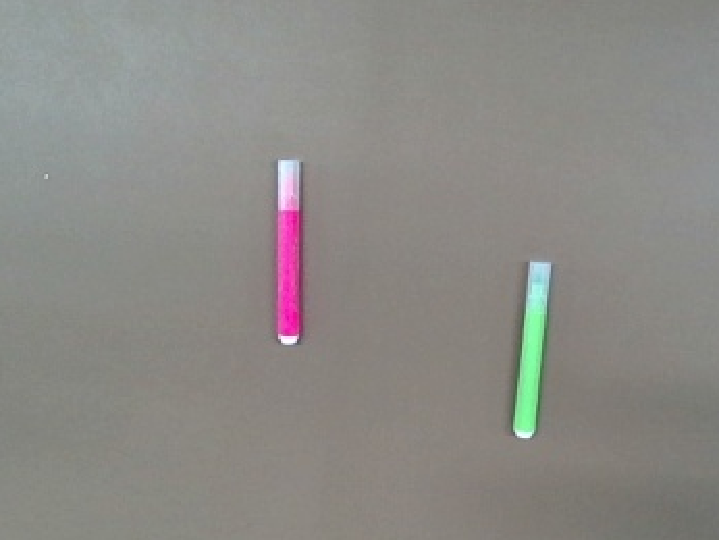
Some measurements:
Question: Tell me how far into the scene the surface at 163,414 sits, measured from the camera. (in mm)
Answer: 614

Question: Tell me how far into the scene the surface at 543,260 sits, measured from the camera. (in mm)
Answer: 585

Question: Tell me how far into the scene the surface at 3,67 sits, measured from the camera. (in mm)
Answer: 596

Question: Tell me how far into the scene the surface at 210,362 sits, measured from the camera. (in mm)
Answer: 608

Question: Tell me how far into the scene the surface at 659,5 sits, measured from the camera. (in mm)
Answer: 562

